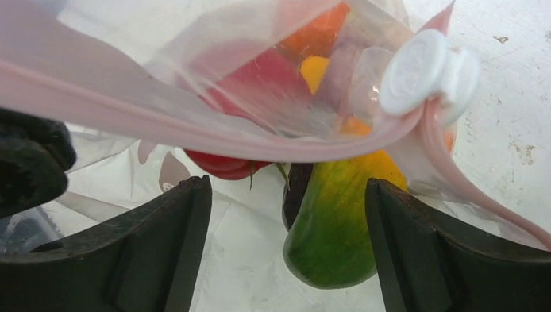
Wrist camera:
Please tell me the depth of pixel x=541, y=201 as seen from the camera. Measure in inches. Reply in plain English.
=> The distance from the camera to pixel x=541, y=201 is 9.7 in.
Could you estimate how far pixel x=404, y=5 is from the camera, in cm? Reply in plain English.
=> Pixel x=404, y=5 appears at a camera distance of 30.3 cm.
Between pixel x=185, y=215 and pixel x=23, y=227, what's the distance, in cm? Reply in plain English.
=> Pixel x=185, y=215 and pixel x=23, y=227 sit about 39.0 cm from each other.
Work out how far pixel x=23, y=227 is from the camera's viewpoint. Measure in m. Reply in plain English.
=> In camera coordinates, pixel x=23, y=227 has a depth of 0.407 m.
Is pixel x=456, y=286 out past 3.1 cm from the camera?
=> yep
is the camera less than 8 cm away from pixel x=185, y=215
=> nope
